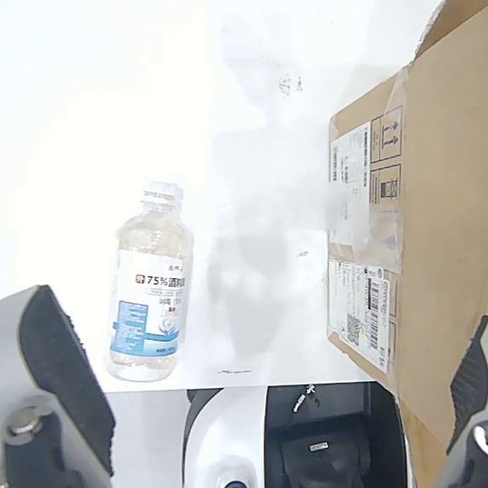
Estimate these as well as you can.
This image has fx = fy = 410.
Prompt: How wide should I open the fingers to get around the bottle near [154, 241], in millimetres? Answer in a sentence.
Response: Width-wise, the bottle near [154, 241] comes in at 63 millimetres.

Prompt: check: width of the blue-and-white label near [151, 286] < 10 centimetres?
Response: Yes.

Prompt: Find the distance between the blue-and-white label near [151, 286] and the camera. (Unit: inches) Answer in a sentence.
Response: Along the camera's viewing axis, the blue-and-white label near [151, 286] is 13.9 inches out.

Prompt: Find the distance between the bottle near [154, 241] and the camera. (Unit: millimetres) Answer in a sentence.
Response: The range from the camera to the bottle near [154, 241] is 353 millimetres.

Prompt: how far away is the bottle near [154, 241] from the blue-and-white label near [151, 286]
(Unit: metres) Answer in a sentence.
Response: The estimated distance from the bottle near [154, 241] to the blue-and-white label near [151, 286] is 0.039 metres.

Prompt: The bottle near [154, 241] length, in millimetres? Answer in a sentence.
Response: A ruler laid along the bottle near [154, 241] would read about 180 millimetres.

